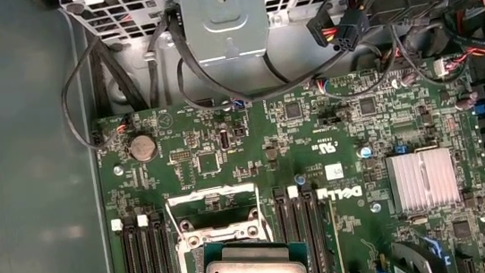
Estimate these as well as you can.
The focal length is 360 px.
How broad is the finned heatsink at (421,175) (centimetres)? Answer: 4.7 centimetres
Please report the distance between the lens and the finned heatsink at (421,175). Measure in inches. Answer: 10.4 inches
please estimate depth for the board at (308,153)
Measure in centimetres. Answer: 27.9 centimetres
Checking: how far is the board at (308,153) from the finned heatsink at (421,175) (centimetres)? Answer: 8.5 centimetres
